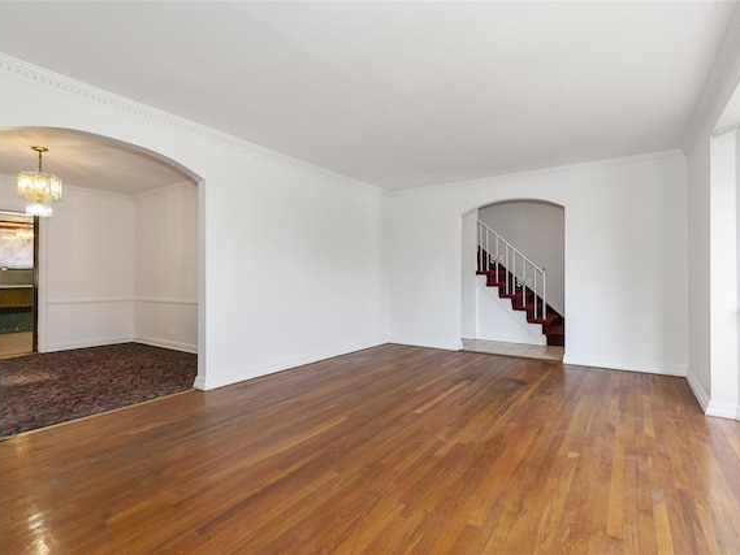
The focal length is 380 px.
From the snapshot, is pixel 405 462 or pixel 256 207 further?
pixel 256 207

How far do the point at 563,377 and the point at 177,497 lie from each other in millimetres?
4417

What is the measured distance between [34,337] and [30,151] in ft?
11.2

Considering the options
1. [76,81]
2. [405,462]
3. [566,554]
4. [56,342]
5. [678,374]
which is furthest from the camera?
[56,342]

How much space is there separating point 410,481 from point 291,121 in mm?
3612

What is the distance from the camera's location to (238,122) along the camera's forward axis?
4233 mm

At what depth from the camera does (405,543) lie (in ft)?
6.05

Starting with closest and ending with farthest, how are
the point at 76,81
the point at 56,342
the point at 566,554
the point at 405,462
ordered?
the point at 566,554
the point at 405,462
the point at 76,81
the point at 56,342

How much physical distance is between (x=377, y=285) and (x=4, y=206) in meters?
6.25

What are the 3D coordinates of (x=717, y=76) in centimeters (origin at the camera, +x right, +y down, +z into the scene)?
(274, -159, 294)

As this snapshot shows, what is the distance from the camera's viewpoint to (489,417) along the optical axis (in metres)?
3.50

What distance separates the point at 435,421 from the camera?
3424mm

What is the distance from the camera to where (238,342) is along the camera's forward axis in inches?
188

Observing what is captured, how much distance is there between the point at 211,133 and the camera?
4.45 m

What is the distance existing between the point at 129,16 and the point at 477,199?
5.26 m

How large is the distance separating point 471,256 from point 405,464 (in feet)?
19.2

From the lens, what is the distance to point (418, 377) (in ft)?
16.2

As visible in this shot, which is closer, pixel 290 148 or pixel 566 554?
pixel 566 554

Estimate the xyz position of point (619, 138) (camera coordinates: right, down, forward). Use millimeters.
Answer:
(2987, -1662, 4493)

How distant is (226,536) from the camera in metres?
1.92

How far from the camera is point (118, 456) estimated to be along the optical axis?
2.82m

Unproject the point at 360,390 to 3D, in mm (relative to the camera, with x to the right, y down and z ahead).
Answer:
(-99, 1292, 4392)

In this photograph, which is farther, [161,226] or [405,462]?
[161,226]
